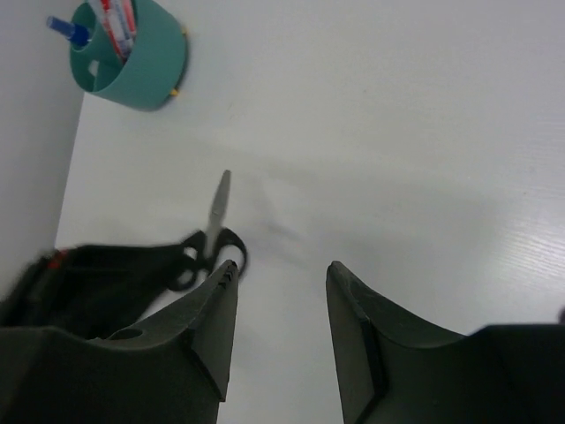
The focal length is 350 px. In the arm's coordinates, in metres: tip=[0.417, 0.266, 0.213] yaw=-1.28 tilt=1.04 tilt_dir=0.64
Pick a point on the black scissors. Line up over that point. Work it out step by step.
Black scissors: pixel (207, 256)
Spot straight below the gripper: (397, 258)
Offset right in the picture ≈ -0.112 m
Offset up in the picture ≈ 0.004 m
Picture right, in the arm's axes = (cos(yaw), sin(yaw)) = (cos(-1.28), sin(-1.28)) = (0.287, -0.958)
Picture up, in the arm's axes = (-sin(yaw), cos(yaw)) = (0.958, 0.287)
Move = offset right × picture right + offset up × picture up = -0.112 × (0.287, -0.958) + 0.004 × (0.958, 0.287) = (-0.028, 0.108) m
Target = tip + move = (0.417, 0.266) + (-0.028, 0.108) = (0.389, 0.374) m
Length of the move = √((-0.028)² + 0.108²) = 0.112 m
Lined up already (within 0.02 m)? 0.112 ≥ 0.02, so no
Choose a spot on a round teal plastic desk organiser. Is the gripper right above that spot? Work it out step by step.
Round teal plastic desk organiser: pixel (142, 83)
Spot straight below the gripper: (397, 258)
Offset right in the picture ≈ -0.297 m
Offset up in the picture ≈ 0.225 m
Picture right, in the arm's axes = (cos(yaw), sin(yaw)) = (cos(-1.28), sin(-1.28)) = (0.287, -0.958)
Picture up, in the arm's axes = (-sin(yaw), cos(yaw)) = (0.958, 0.287)
Move = offset right × picture right + offset up × picture up = -0.297 × (0.287, -0.958) + 0.225 × (0.958, 0.287) = (0.130, 0.349) m
Target = tip + move = (0.417, 0.266) + (0.130, 0.349) = (0.547, 0.615) m
Length of the move = √(0.130² + 0.349²) = 0.372 m
Lined up (within 0.02 m)? 0.372 ≥ 0.02, so no
